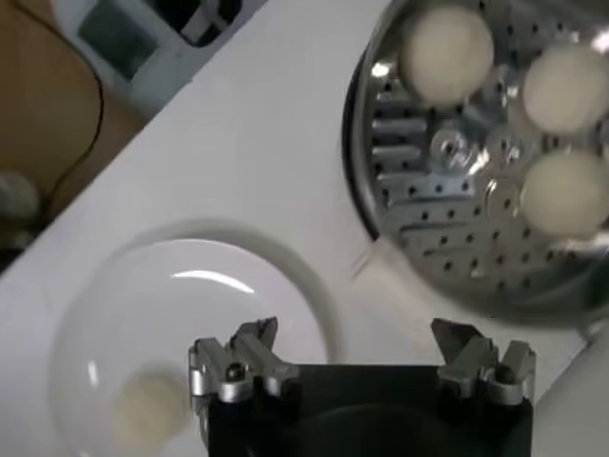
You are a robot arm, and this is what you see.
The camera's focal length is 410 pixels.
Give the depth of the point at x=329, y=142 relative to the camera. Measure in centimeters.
49.7 centimeters
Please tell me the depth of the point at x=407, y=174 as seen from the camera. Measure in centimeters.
35.3 centimeters
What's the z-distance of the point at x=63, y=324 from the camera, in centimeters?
47.1 centimeters
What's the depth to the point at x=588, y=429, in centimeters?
45.2 centimeters
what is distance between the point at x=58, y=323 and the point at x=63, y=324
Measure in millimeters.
5 millimeters
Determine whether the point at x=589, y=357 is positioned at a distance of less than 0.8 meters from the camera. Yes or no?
Yes
